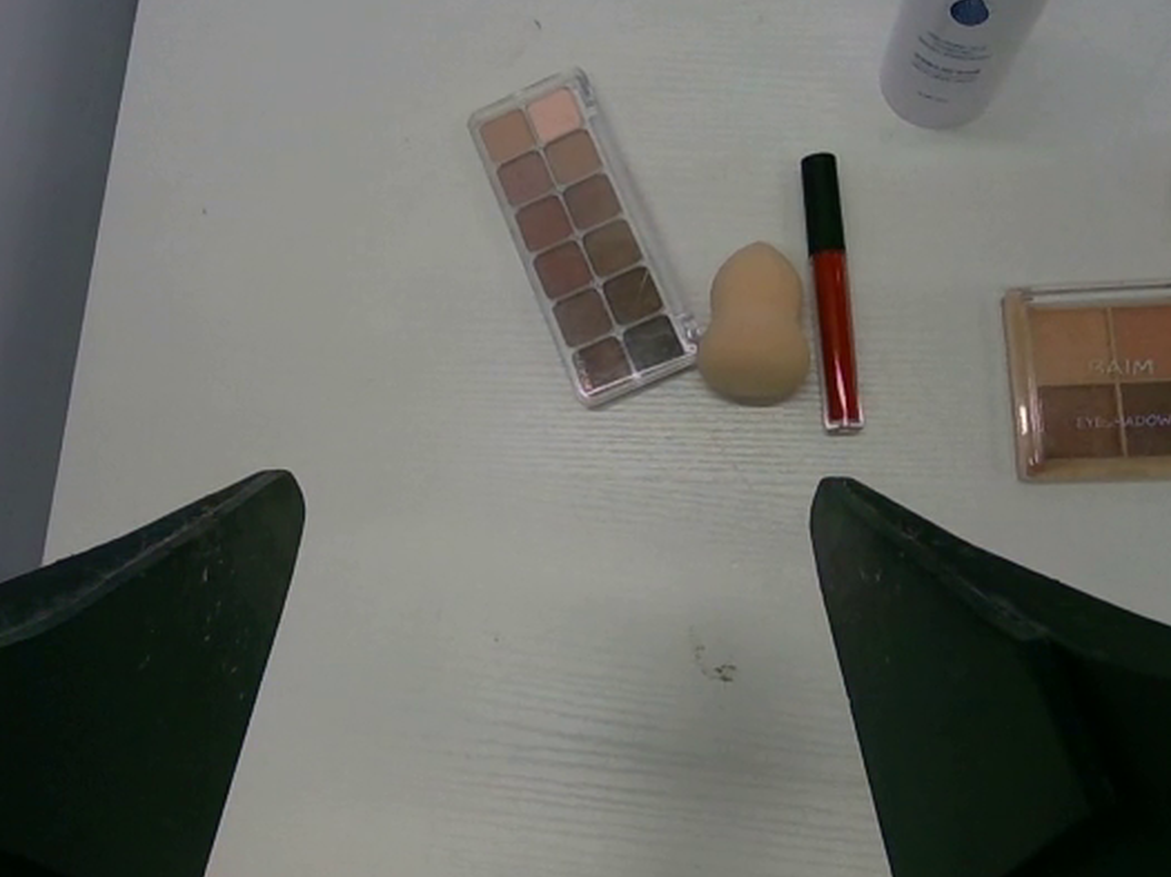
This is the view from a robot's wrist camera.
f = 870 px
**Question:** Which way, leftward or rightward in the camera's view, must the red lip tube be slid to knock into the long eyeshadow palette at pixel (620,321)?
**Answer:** leftward

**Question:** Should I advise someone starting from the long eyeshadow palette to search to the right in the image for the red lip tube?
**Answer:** yes

